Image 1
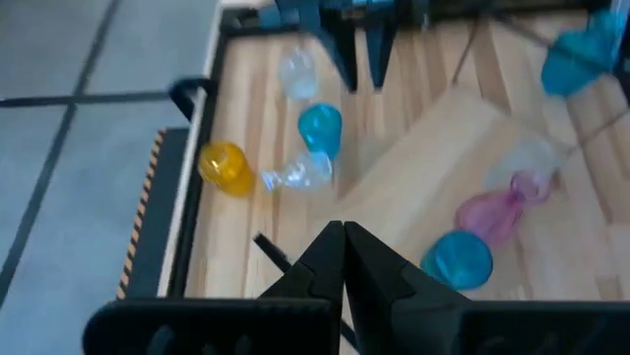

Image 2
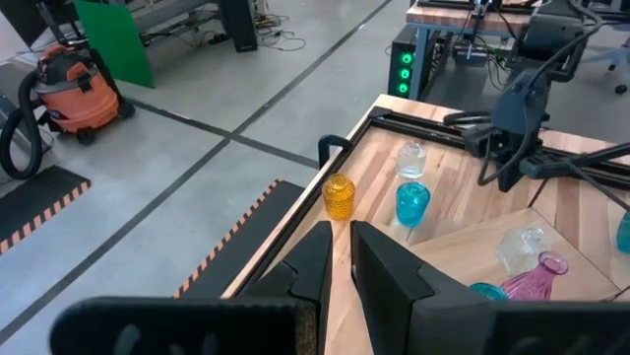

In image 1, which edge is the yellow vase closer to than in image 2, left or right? Left
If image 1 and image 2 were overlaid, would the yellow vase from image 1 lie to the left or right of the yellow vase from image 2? Left
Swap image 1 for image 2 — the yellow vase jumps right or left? Right
